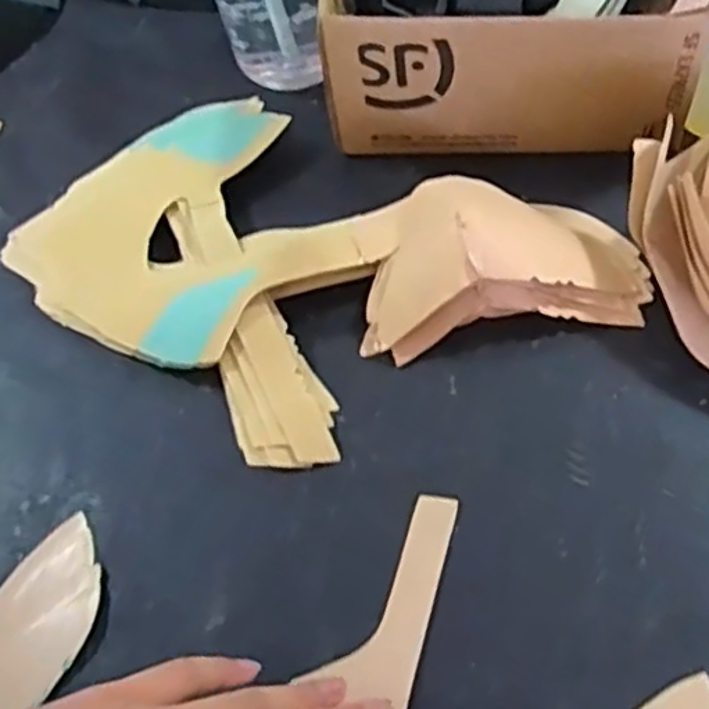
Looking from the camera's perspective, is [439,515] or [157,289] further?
[157,289]

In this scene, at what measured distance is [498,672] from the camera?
0.35 m

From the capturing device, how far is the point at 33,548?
0.41 m

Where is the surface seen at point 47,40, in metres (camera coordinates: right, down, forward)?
(-0.215, -0.223, 0.596)

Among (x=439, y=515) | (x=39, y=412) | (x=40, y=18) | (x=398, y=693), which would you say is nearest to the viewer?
(x=398, y=693)

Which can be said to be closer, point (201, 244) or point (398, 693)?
point (398, 693)

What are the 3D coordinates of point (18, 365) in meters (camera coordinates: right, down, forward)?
(-0.178, 0.005, 0.463)

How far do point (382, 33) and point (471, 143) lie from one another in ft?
0.31

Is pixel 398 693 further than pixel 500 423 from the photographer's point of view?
No

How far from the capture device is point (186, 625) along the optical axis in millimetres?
378

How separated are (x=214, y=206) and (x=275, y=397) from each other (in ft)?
0.42

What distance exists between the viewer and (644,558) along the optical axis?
0.36 m

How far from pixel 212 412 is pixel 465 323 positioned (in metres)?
0.14

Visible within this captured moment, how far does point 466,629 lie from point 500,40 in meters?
0.29

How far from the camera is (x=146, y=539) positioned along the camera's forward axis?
1.324ft

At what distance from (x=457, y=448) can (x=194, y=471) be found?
0.424ft

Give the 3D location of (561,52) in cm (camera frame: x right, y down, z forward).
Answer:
(10.9, -15.8, 41.6)

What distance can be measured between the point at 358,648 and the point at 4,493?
0.19m

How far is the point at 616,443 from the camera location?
389 mm

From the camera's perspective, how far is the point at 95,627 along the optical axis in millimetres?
380

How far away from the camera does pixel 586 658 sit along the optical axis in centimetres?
34.7

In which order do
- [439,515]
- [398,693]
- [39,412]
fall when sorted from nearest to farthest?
[398,693] < [439,515] < [39,412]

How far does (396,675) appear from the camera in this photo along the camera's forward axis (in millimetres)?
353
